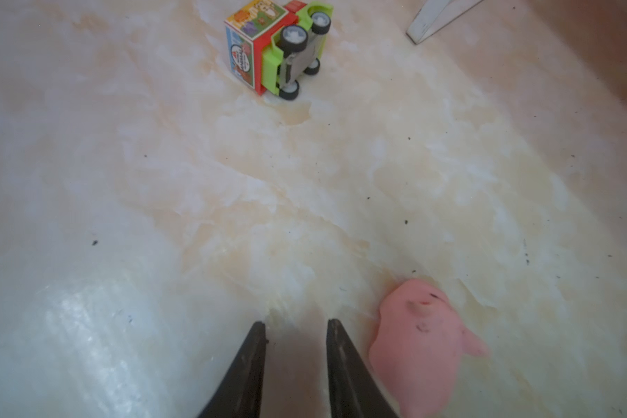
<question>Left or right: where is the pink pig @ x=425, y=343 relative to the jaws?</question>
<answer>Right</answer>
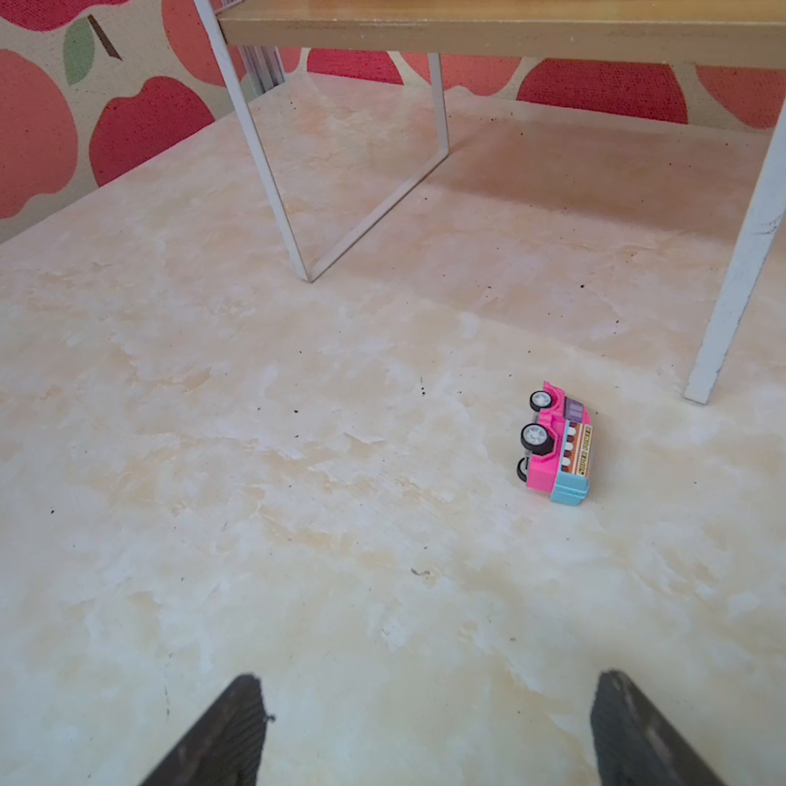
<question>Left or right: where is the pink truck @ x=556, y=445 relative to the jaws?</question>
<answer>Right</answer>
